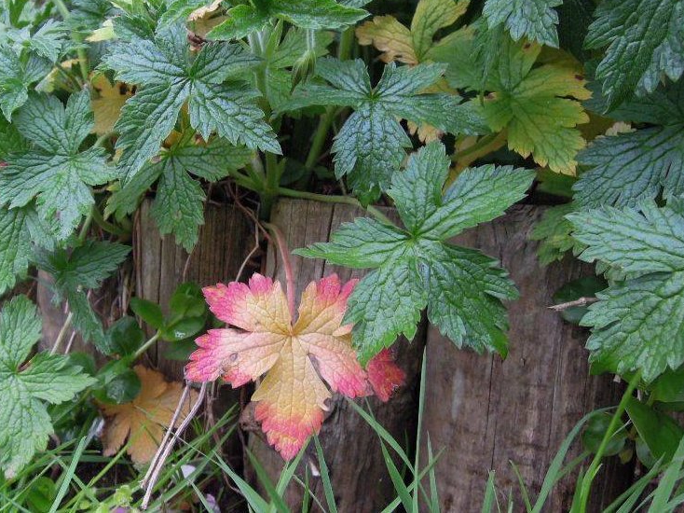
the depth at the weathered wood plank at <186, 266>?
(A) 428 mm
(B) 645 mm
B
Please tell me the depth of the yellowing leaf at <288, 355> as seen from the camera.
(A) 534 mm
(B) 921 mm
A
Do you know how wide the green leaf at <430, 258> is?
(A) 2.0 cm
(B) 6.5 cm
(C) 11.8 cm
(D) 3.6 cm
C
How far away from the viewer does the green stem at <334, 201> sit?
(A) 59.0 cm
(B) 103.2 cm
A
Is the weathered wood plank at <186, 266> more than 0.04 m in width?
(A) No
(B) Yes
B
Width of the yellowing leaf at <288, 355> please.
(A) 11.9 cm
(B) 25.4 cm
A
